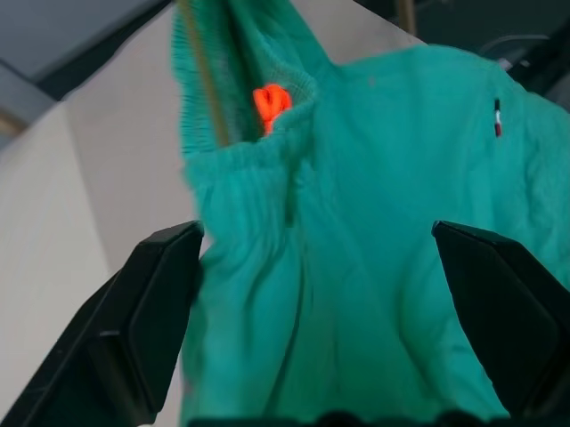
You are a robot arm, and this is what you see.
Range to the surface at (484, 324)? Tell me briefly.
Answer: 0.083m, roughly.
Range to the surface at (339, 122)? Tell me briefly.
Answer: Somewhere near 0.317m.
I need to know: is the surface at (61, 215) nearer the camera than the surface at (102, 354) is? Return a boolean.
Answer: False
